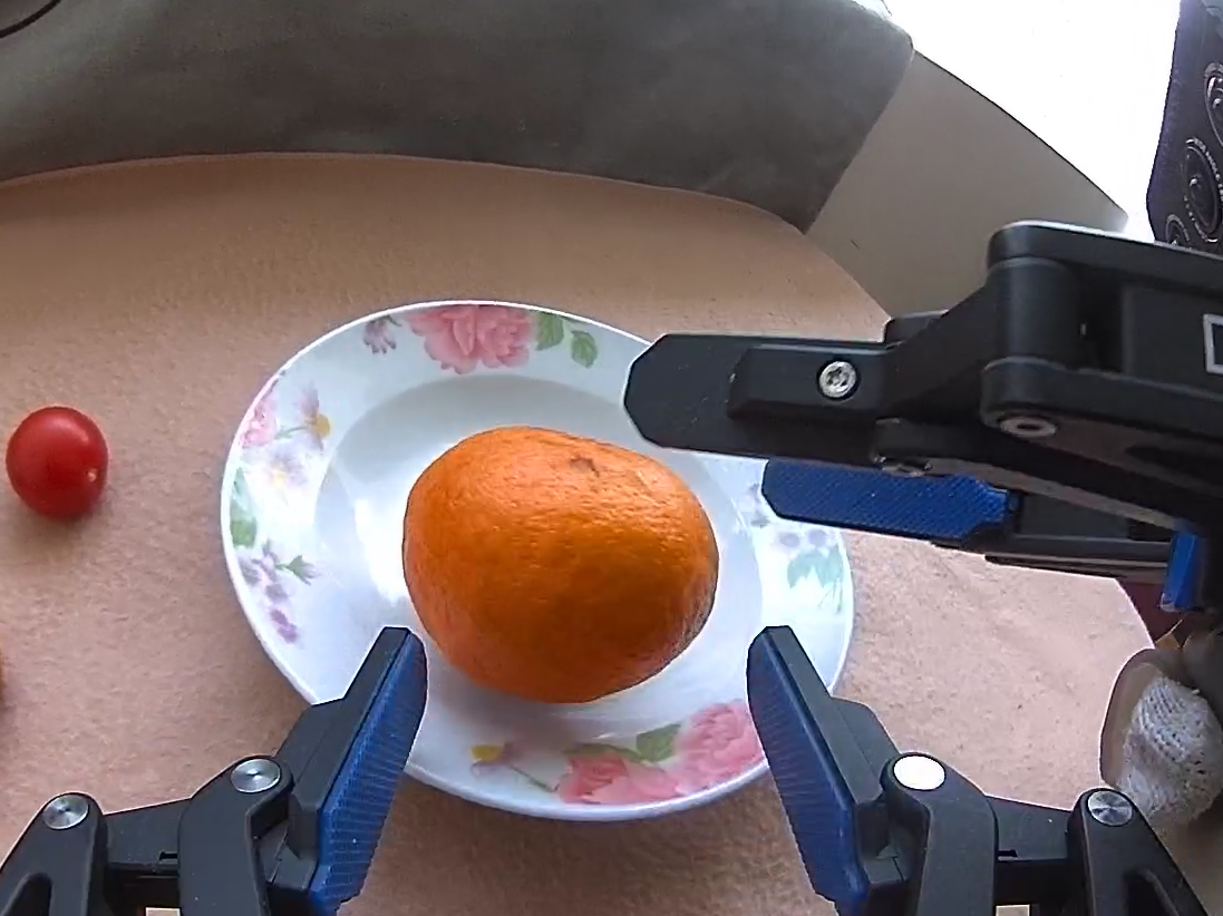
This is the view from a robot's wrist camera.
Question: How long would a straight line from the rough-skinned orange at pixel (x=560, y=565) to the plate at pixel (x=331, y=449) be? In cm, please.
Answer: Approx. 9.7 cm.

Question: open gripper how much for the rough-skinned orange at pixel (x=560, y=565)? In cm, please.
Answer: Approx. 6.5 cm.

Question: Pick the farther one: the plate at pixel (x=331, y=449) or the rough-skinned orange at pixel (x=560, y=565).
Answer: The plate.

